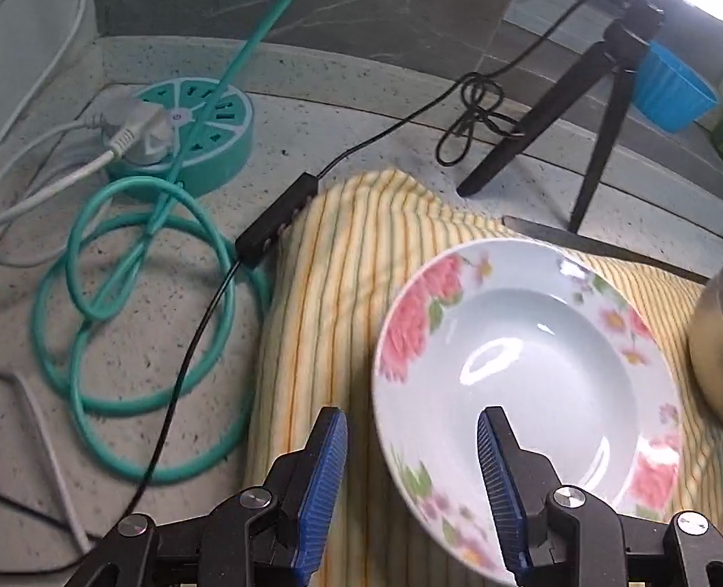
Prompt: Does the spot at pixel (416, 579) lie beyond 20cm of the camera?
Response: no

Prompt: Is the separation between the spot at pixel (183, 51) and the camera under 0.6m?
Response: yes

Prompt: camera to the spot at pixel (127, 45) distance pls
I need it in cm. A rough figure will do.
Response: Maybe 29cm.

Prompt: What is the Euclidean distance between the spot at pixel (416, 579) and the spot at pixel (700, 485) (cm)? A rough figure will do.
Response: About 21cm, straight-line.

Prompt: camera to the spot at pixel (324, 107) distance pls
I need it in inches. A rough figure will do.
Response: I'd say 14in.

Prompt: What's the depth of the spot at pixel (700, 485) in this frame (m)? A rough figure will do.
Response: About 0.19m from the camera.

